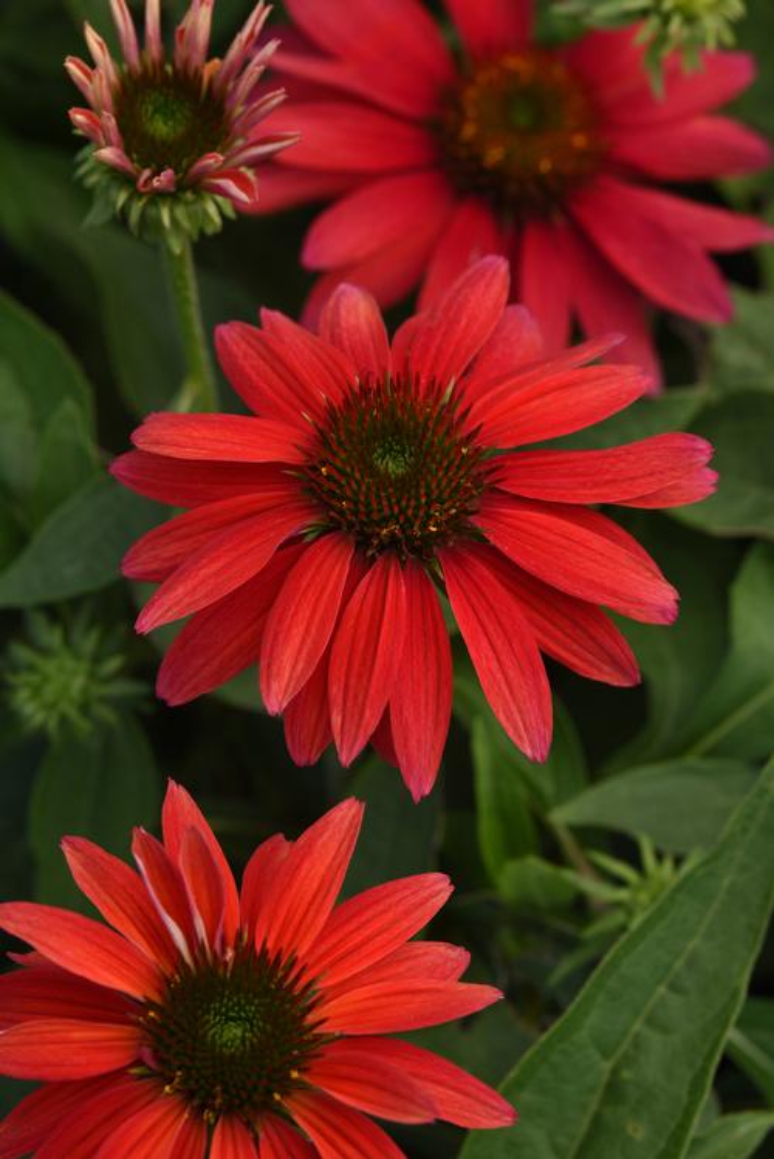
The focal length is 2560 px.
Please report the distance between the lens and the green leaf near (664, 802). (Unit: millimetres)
444 millimetres
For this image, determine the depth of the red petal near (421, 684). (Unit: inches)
14.7 inches
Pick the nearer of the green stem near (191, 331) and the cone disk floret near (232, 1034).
The cone disk floret
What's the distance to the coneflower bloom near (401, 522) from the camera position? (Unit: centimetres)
38.6 centimetres
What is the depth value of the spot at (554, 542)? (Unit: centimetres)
37.8 centimetres
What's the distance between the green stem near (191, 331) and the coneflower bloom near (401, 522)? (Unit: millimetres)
59 millimetres
